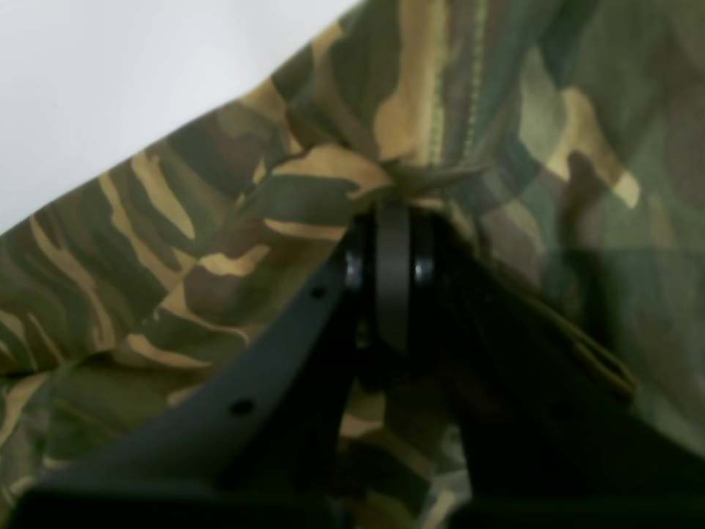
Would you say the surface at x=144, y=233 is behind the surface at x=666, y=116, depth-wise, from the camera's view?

yep

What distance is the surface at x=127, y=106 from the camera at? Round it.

approx. 17 centimeters

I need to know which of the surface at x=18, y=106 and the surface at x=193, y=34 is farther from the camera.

the surface at x=18, y=106

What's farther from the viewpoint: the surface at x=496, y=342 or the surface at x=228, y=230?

the surface at x=228, y=230

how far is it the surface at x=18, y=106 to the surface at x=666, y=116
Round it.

approx. 26 centimeters

